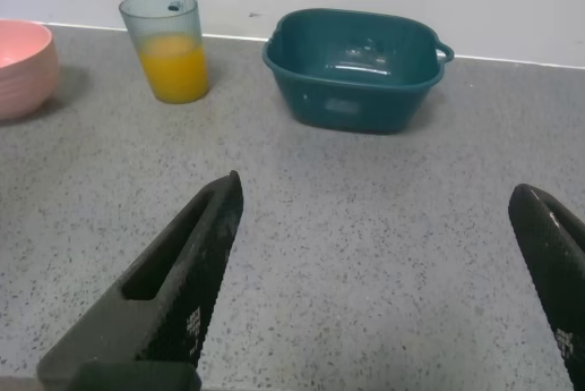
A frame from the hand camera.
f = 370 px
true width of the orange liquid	6.9 centimeters
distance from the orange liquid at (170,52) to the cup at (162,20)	3.4 centimeters
